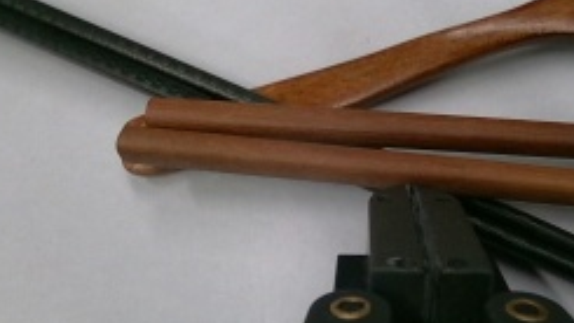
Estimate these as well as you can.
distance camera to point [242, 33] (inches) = 5.8
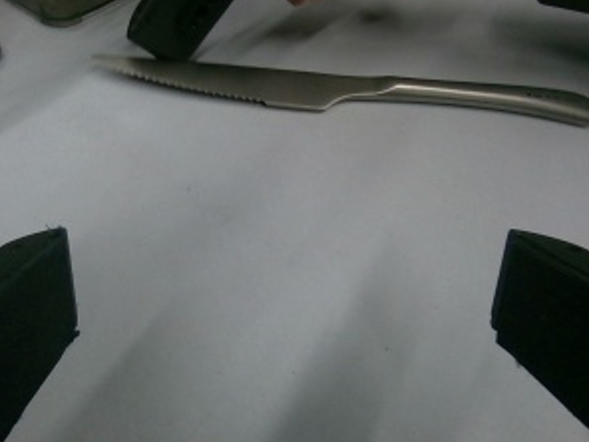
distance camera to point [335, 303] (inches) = 5.3
